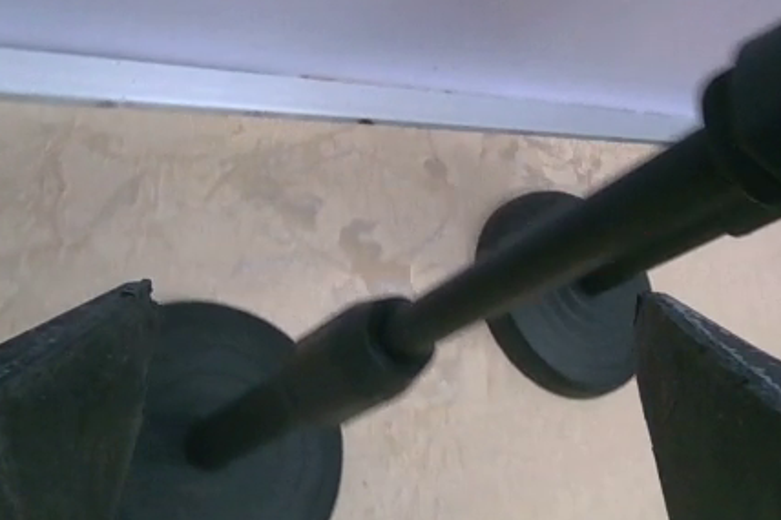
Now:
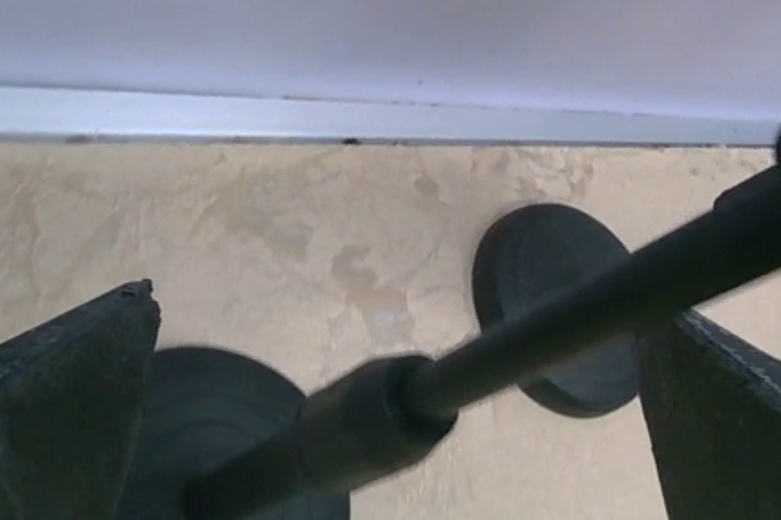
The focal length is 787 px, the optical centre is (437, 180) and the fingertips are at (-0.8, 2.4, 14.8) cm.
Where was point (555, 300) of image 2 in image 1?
[518, 241]
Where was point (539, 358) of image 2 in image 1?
[505, 291]
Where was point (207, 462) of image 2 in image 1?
[205, 408]
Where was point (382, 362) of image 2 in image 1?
[365, 304]
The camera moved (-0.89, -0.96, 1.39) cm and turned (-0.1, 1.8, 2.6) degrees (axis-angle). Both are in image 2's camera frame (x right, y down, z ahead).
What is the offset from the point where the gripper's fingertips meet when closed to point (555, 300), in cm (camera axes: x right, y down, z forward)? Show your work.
In image 1: (518, 241)
Lens distortion: small
With the camera's turn undone = (518, 241) rotated by (0.1, -1.8, -2.6) degrees = (496, 236)
Parallax in y = 236 - 300 = -64 px
Pixels from centre = 236 - 180 = 56 px
Depth = (focal length * move down - pixels from centre * move ahead) / parallax = (787 * (-0.96) - 56 * 1.39) / (-64) = (-755.52 - 77.84) / (-64) = -833.36 / (-64) = 13.0 cm
Right of the camera = (x - centre x) * depth / focal length = (555 - 437) * 13.0 / 787 = 1.9 cm
Down from the camera = (y - centre y) * depth / focal length = (300 - 180) * 13.0 / 787 = 2.0 cm
From the fingertips = (right, down, depth) - fingertips = (1.9, 2.0, 13.0) - (-0.8, 2.4, 14.8) = (2.7, -0.4, -1.8) cm
Would closing now pinch that exact spot? maybe
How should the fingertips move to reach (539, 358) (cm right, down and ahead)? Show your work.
In image 1: (505, 291)
Lens distortion: small
With the camera's turn undone = (505, 291) rotated by (0.1, -1.8, -2.6) degrees = (485, 287)
Parallax in y = 287 - 358 = -71 px
Pixels from centre = 287 - 180 = 107 px
Depth = (focal length * move down - pixels from centre * move ahead) / parallax = (787 * (-0.96) - 107 * 1.39) / (-71) = (-755.52 - 148.73) / (-71) = -904.25 / (-71) = 12.7 cm
Right of the camera = (x - centre x) * depth / focal length = (539 - 437) * 12.7 / 787 = 1.6 cm
Down from the camera = (y - centre y) * depth / focal length = (358 - 180) * 12.7 / 787 = 2.9 cm
From the fingertips = (right, down, depth) - fingertips = (1.6, 2.9, 12.7) - (-0.8, 2.4, 14.8) = (2.4, 0.5, -2.1) cm
Would closing now pinch that exact spot? maybe
